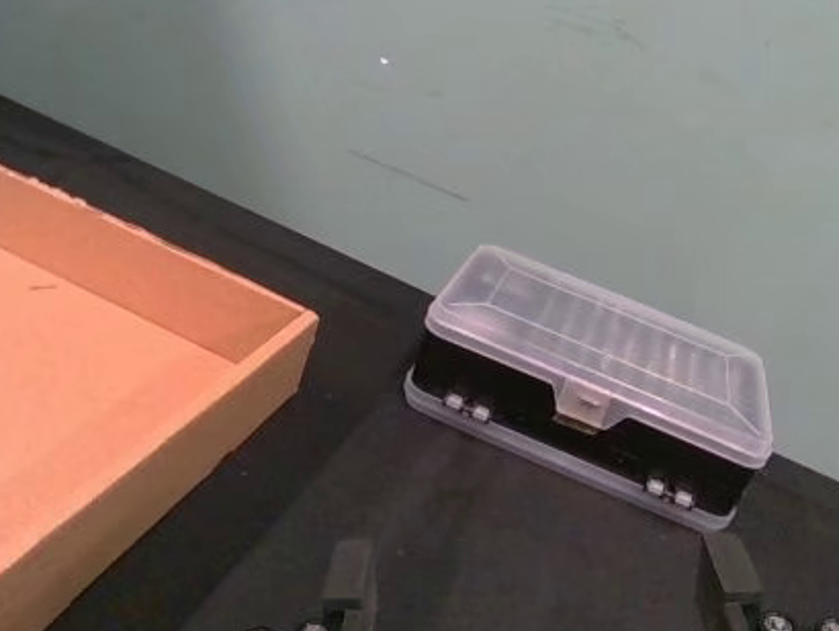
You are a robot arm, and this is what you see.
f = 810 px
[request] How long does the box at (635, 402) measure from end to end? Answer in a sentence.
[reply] Along its longest axis, the box at (635, 402) measures 15.1 cm.
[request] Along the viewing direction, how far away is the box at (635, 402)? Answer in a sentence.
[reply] Along the camera's viewing axis, the box at (635, 402) is 33.2 cm out.
